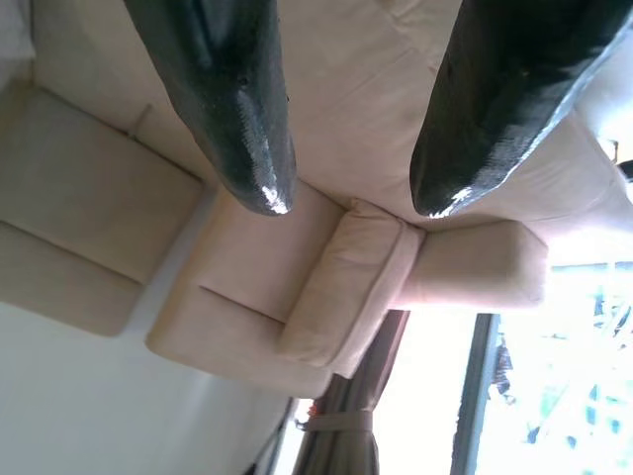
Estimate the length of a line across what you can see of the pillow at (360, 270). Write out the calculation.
Actual size: about 48.0 cm
Opposite edges: (311, 364), (390, 215)
Size in pixels = sqrt((390 - 311)^2 + (364 - 215)^2) = 169 px
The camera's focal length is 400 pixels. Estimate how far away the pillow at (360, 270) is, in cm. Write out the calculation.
Distance = focal length * actual size / size in pixels = 400 * 48.0 / 169 = 113.6 cm
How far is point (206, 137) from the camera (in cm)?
6.6
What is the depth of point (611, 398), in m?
1.296
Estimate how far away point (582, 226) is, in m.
0.958
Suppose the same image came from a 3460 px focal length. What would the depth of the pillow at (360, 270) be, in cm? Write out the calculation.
Distance = focal length * actual size / size in pixels = 3460 * 48.0 / 169 = 982.7 cm
